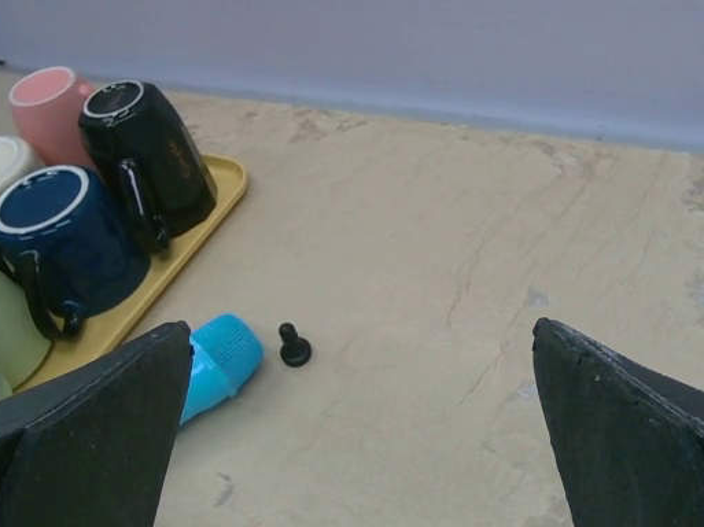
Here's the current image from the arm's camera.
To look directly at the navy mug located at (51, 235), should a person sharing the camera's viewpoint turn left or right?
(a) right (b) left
b
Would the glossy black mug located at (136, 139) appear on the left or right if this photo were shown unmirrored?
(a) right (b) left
b
